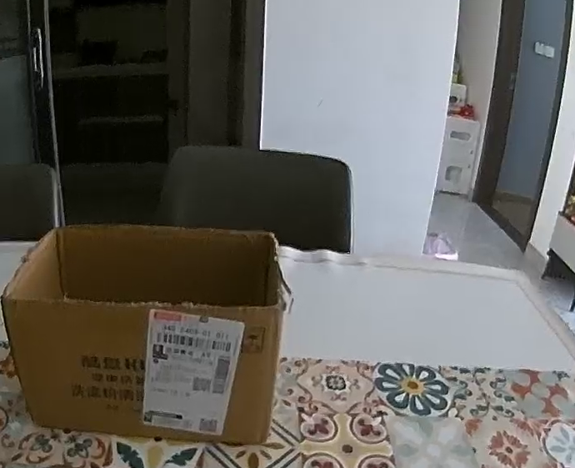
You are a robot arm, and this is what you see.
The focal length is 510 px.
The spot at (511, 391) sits 0.58 m from the camera.
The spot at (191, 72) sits 1.79 m from the camera.
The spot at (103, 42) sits 2.90 m from the camera.
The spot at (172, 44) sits 1.79 m from the camera.
